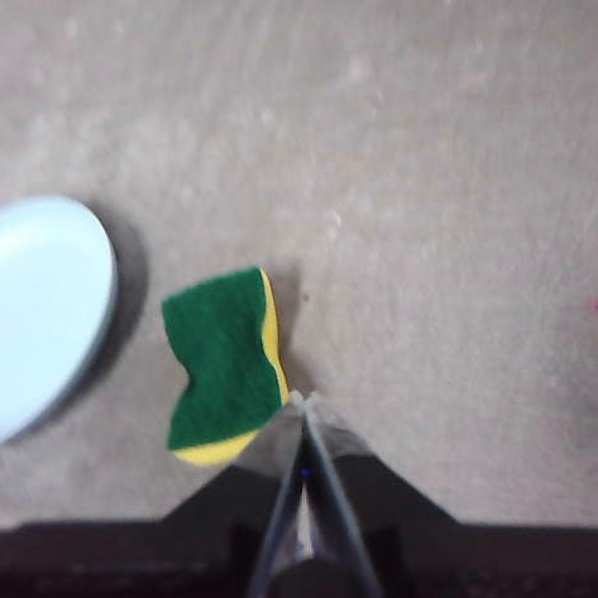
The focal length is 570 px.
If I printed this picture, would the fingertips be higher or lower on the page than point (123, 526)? Higher
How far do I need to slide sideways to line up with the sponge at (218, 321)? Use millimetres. Left: 50 mm
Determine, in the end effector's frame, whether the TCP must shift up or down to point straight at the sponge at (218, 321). Down
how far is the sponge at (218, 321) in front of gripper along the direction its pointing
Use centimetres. About 18.4 cm
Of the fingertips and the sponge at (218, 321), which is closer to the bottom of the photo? The fingertips
